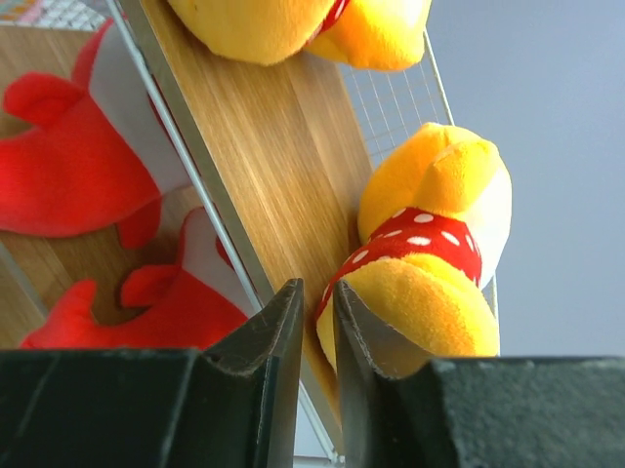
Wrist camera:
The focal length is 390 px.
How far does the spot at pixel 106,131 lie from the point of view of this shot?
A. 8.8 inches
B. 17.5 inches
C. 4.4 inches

A. 8.8 inches

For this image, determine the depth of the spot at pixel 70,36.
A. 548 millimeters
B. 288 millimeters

B. 288 millimeters

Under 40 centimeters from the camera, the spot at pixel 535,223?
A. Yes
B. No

B. No

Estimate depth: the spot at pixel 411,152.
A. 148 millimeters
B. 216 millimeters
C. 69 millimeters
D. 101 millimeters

B. 216 millimeters

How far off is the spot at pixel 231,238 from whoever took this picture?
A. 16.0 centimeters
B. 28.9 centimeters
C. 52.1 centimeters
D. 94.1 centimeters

A. 16.0 centimeters

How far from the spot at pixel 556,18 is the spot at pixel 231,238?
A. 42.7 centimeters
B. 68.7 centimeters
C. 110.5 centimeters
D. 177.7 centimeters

B. 68.7 centimeters

